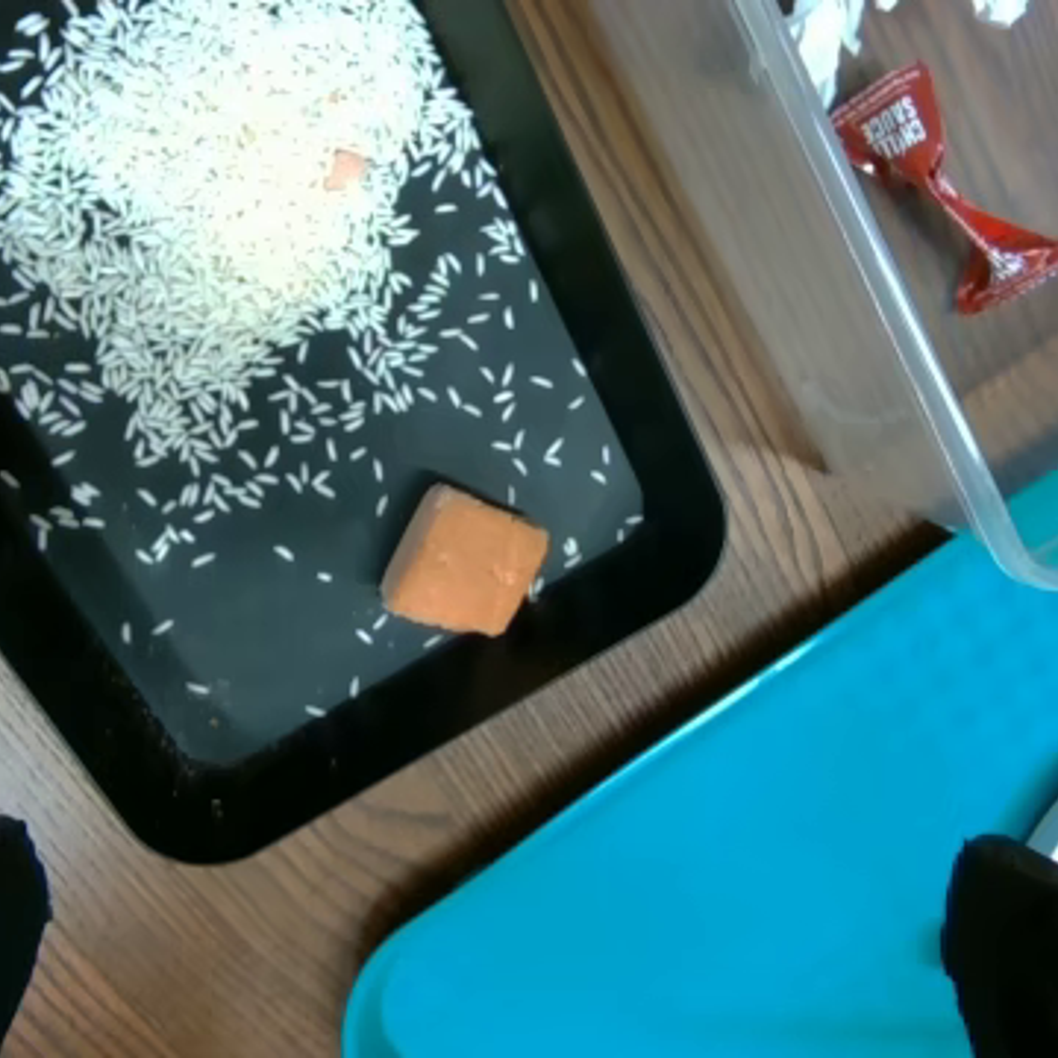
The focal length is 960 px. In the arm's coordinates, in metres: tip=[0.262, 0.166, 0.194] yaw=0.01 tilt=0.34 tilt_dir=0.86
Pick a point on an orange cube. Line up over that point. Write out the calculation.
Orange cube: at (471, 553)
Where the gripper would land: (342, 512)
Gap right in the picture ≈ 0.035 m
Gap up in the picture ≈ -0.009 m
Picture right, in the arm's axes = (cos(yaw), sin(yaw)) = (cos(0.01), sin(0.01)) = (1.000, 0.010)
Picture up, in the arm's axes = (-sin(yaw), cos(yaw)) = (-0.010, 1.000)
Move = gap right * picture right + gap up * picture up = 0.035 * (1.000, 0.010) + (-0.009) * (-0.010, 1.000) = (0.035, -0.009) m
New position = tip + move = (0.262, 0.166) + (0.035, -0.009) = (0.297, 0.157) m
Distance to move = sqrt(0.035^2 + (-0.009)^2) = 0.036 m
Lined up already (within 0.02 m)? 0.036 >= 0.02, so no
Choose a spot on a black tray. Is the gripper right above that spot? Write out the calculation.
Black tray: at (236, 718)
Where the gripper would land: (342, 512)
Gap right in the picture ≈ -0.034 m
Gap up in the picture ≈ -0.064 m
Picture right, in the arm's axes = (cos(yaw), sin(yaw)) = (cos(0.01), sin(0.01)) = (1.000, 0.010)
Picture up, in the arm's axes = (-sin(yaw), cos(yaw)) = (-0.010, 1.000)
Move = gap right * picture right + gap up * picture up = -0.034 * (1.000, 0.010) + (-0.064) * (-0.010, 1.000) = (-0.033, -0.064) m
New position = tip + move = (0.262, 0.166) + (-0.033, -0.064) = (0.229, 0.102) m
Distance to move = sqrt((-0.033)^2 + (-0.064)^2) = 0.072 m
Lined up (within 0.02 m)? 0.072 >= 0.02, so no
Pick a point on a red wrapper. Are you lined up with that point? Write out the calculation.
Red wrapper: at (889, 121)
Where the gripper would land: (342, 512)
Gap right in the picture ≈ 0.159 m
Gap up in the picture ≈ 0.115 m
Picture right, in the arm's axes = (cos(yaw), sin(yaw)) = (cos(0.01), sin(0.01)) = (1.000, 0.010)
Picture up, in the arm's axes = (-sin(yaw), cos(yaw)) = (-0.010, 1.000)
Move = gap right * picture right + gap up * picture up = 0.159 * (1.000, 0.010) + 0.115 * (-0.010, 1.000) = (0.158, 0.117) m
New position = tip + move = (0.262, 0.166) + (0.158, 0.117) = (0.420, 0.283) m
Distance to move = sqrt(0.158^2 + 0.117^2) = 0.197 m
Lined up (within 0.02 m)? 0.197 >= 0.02, so no
